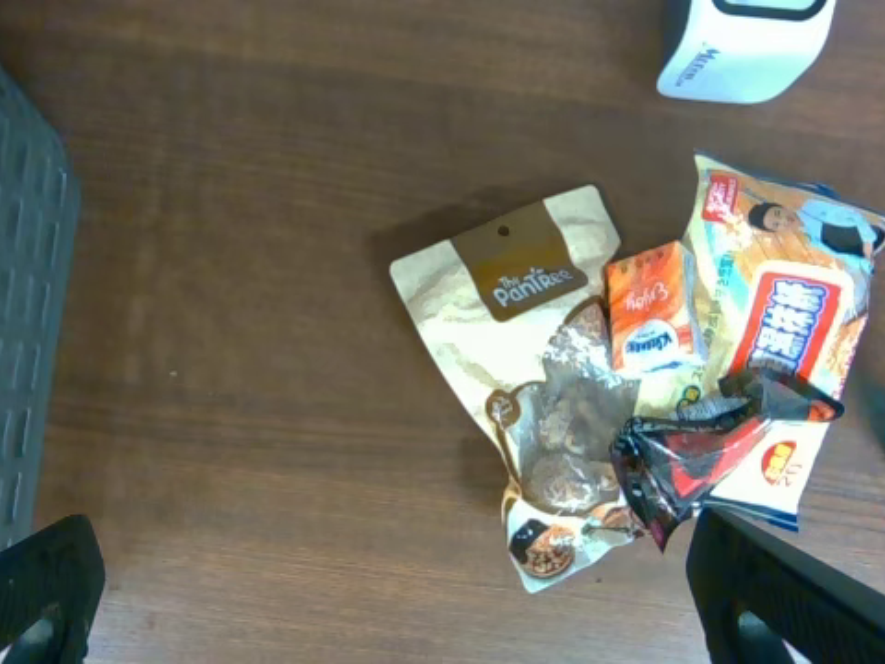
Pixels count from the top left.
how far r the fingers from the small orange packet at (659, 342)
The straight-line distance between the gripper tips and the small orange packet at (659, 342) is 30.0 cm.
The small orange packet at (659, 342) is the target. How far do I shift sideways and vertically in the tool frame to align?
In the gripper frame, pointing the fingers straight at the small orange packet at (659, 342) calls for a shift of 15.3 cm to the right and 8.7 cm down.
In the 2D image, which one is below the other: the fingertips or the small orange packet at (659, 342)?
The fingertips appear below the small orange packet at (659, 342) in the 2D image.
